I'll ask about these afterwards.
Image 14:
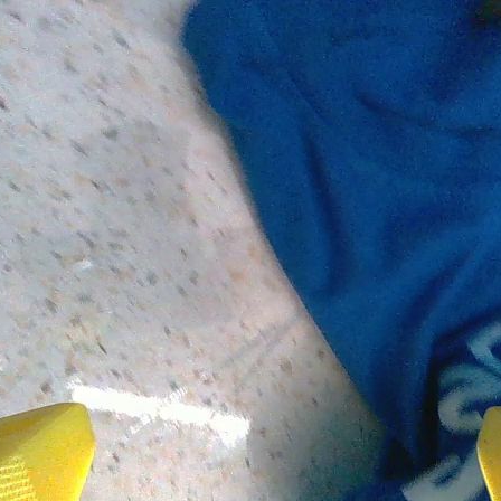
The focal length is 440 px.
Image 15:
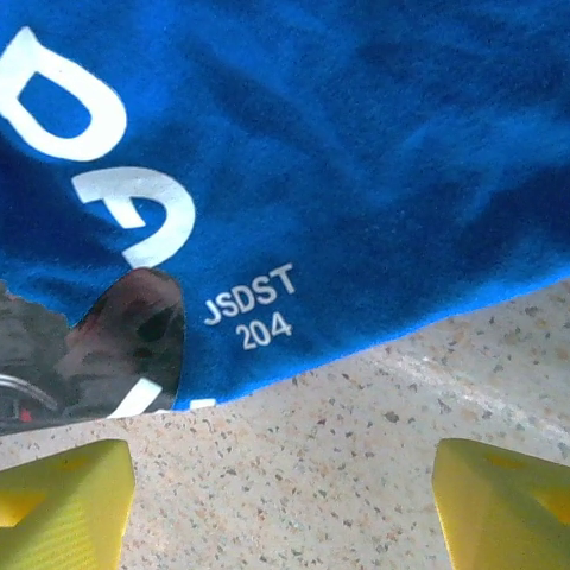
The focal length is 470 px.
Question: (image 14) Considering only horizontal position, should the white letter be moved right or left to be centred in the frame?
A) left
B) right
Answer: A) left

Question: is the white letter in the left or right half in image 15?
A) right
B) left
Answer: B) left

